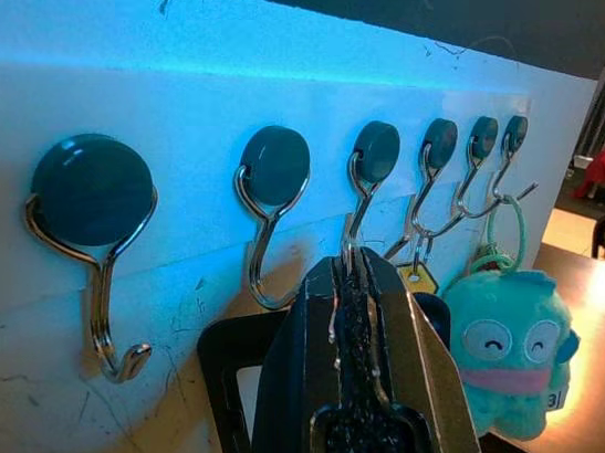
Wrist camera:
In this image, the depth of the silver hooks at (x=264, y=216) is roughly 10.9 cm.
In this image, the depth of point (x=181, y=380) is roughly 11.4 cm.
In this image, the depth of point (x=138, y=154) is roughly 8.3 cm.
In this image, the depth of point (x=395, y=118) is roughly 14.0 cm.
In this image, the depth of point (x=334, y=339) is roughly 7.8 cm.
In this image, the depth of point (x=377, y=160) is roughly 13.2 cm.
